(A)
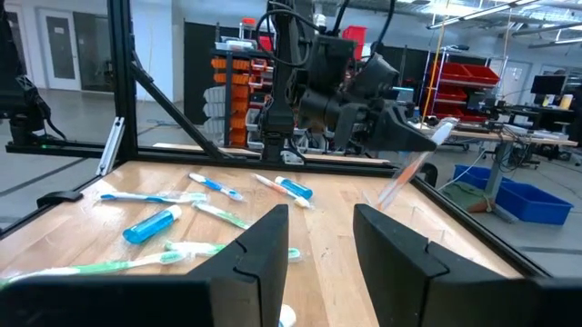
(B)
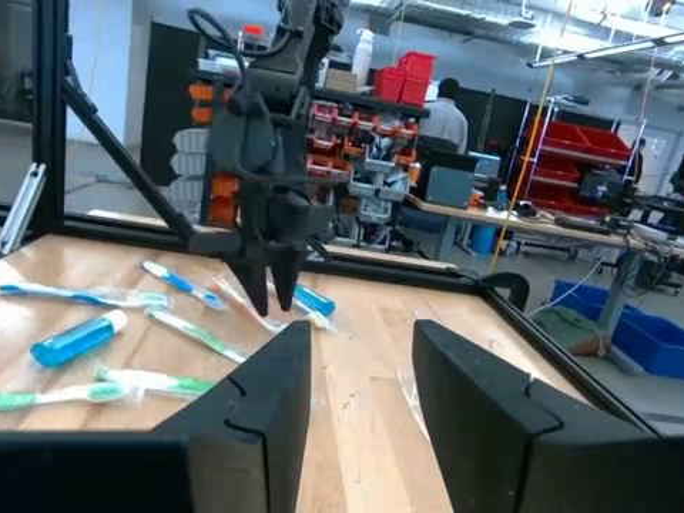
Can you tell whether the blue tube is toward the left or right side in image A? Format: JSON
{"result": "left"}

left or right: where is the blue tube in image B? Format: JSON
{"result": "left"}

